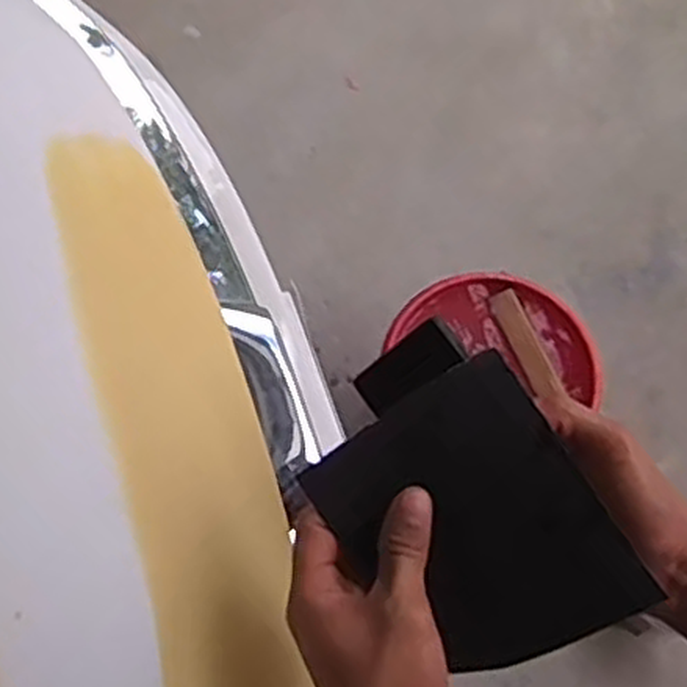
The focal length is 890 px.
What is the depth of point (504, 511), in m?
0.428
